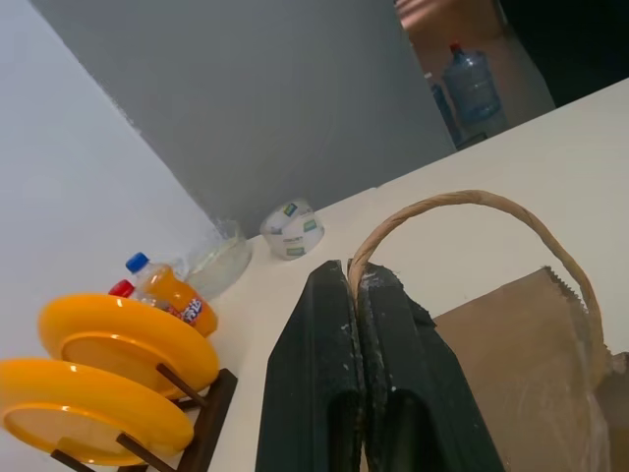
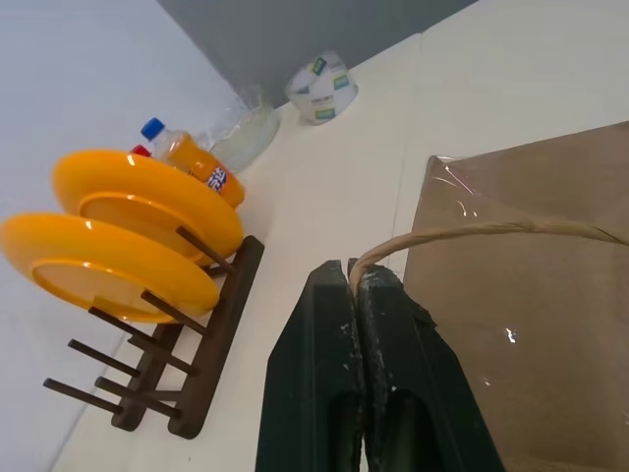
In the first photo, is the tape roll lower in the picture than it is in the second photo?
yes

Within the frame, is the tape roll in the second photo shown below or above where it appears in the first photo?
above

